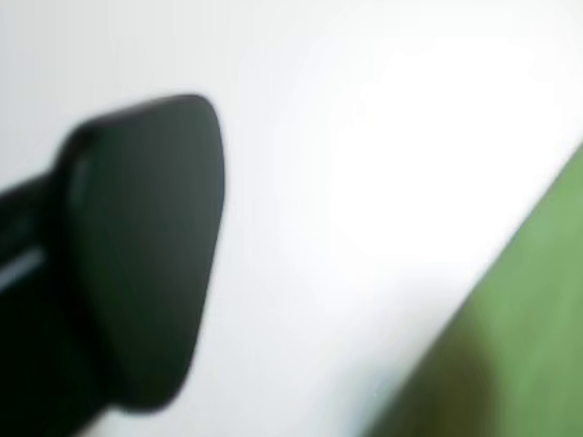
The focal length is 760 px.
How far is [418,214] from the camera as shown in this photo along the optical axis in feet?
0.67

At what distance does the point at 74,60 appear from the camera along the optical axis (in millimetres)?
209

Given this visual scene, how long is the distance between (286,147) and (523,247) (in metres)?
0.07

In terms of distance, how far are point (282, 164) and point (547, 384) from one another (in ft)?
0.30

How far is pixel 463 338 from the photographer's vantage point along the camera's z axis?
19.5 cm

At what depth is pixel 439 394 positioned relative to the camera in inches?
7.49

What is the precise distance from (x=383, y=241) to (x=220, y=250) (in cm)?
4.1

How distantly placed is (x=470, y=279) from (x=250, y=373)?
6.0cm

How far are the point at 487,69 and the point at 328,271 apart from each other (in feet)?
0.25

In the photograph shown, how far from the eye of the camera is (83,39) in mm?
210

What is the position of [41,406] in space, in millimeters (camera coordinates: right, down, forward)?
(-22, 17, 78)

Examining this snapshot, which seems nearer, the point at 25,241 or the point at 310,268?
the point at 25,241

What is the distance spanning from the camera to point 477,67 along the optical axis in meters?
0.22

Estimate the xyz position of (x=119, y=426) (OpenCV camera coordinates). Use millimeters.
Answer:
(-36, 46, 186)

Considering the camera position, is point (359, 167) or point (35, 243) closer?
point (35, 243)

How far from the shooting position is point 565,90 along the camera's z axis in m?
0.22

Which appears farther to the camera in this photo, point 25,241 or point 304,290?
point 304,290

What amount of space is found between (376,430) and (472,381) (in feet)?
0.09

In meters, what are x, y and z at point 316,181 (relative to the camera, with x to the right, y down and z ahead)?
(0.007, -0.010, 0.205)

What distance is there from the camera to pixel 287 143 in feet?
0.68

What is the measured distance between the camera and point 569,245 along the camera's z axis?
0.20 m
